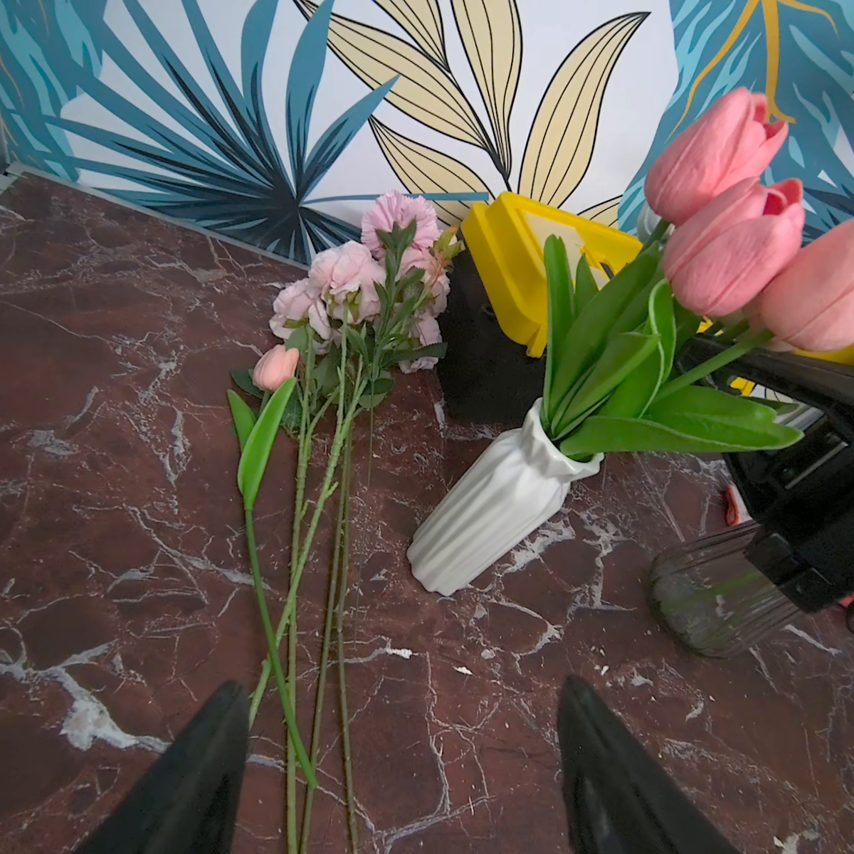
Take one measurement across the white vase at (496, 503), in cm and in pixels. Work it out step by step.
True span: about 5.7 cm
Endpoints: (466, 472), (527, 535)
Span in pixels = sqrt((527 - 466)^2 + (535 - 472)^2) = 88 px
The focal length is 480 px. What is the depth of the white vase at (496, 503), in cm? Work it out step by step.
Distance from the camera = focal length * true span / span in pixels = 480 * 5.7 / 88 = 31.1 cm
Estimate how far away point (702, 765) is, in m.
0.41
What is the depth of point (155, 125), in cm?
50.2
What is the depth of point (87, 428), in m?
0.37
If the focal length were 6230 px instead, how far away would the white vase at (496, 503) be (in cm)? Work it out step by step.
Distance from the camera = focal length * true span / span in pixels = 6230 * 5.7 / 88 = 403.5 cm
